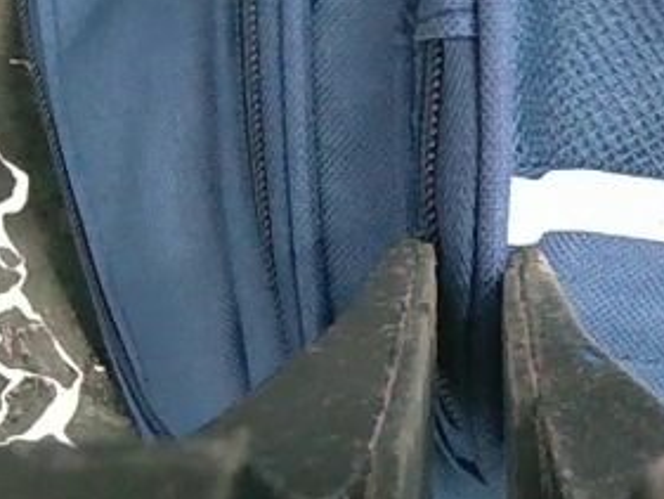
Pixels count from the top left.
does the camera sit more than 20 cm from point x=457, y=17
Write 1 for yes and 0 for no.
0

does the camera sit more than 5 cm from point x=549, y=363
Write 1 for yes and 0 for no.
1

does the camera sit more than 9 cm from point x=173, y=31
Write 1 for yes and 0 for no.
1

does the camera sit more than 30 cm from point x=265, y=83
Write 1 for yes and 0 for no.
0

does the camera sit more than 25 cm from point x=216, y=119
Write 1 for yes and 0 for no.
0

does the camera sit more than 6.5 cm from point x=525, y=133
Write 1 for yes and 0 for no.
1

